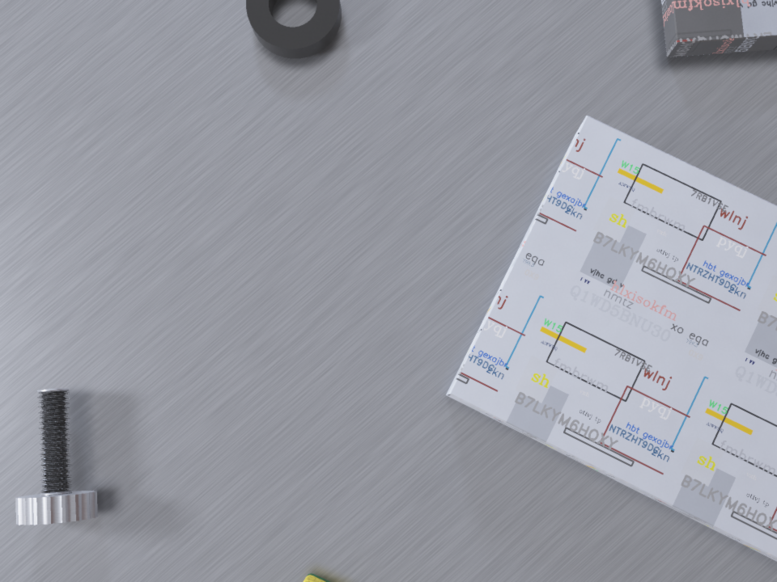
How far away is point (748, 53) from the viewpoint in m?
0.70

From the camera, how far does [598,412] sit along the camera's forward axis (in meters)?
0.62

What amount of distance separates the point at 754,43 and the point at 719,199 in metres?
0.12

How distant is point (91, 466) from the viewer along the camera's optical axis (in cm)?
67.4

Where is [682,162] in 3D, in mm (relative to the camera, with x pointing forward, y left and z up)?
(639, -179, 78)

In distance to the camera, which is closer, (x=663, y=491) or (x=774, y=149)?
(x=663, y=491)

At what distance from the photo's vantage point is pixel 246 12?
70.7 cm

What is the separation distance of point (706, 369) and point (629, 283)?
0.224 ft

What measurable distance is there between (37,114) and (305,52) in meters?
0.18

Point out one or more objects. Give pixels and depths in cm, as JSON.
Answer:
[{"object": "bolt", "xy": [56, 469], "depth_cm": 64.5}]

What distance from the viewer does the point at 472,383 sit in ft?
2.05

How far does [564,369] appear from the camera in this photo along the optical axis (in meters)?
0.63

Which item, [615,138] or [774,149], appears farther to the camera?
[774,149]

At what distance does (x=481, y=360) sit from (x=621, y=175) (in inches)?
5.61

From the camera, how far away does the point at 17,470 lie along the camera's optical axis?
0.68 meters

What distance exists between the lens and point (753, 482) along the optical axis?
2.020 ft

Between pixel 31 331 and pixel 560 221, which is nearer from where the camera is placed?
pixel 560 221

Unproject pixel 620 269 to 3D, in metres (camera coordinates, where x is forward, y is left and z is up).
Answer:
(0.632, -0.140, 0.013)
